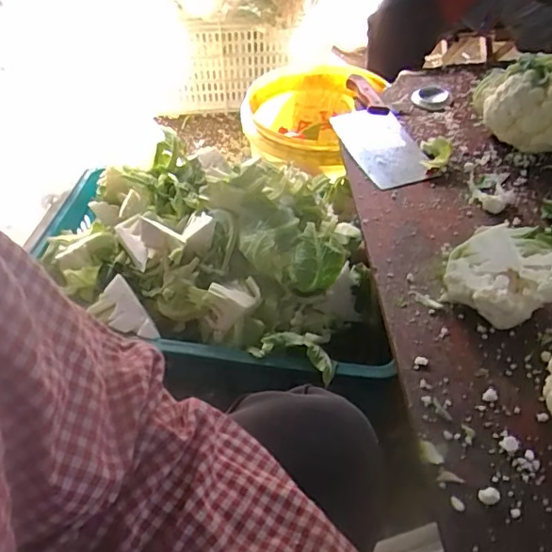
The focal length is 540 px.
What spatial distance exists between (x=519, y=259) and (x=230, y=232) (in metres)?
0.33

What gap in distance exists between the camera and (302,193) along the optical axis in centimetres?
71.4

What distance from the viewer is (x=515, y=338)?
0.52 m

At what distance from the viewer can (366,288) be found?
62.4cm

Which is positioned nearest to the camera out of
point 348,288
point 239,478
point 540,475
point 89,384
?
point 89,384

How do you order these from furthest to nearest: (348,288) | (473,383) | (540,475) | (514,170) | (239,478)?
(514,170) → (348,288) → (473,383) → (540,475) → (239,478)

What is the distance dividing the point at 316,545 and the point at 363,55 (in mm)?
1528

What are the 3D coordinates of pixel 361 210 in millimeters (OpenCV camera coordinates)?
(108, -83, 681)

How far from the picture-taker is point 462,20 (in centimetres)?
108.5

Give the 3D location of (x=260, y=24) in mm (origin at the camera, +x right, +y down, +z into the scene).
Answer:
(-36, -586, 1254)

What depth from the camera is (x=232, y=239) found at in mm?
661

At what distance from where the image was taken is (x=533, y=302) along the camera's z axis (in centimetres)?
50.2

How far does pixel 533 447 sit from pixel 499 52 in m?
1.02

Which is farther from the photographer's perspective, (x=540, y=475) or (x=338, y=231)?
(x=338, y=231)

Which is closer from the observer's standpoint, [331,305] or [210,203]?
[331,305]

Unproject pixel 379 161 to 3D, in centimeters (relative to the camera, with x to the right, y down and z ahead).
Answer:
(14.0, -15.5, 73.2)

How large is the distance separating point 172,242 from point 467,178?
381 millimetres

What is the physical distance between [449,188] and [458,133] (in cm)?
13.4

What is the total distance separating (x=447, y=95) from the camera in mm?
831

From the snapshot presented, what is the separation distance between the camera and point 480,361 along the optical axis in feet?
1.66

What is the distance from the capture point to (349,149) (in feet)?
2.57

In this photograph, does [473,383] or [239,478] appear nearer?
[239,478]

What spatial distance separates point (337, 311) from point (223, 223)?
18.1 centimetres
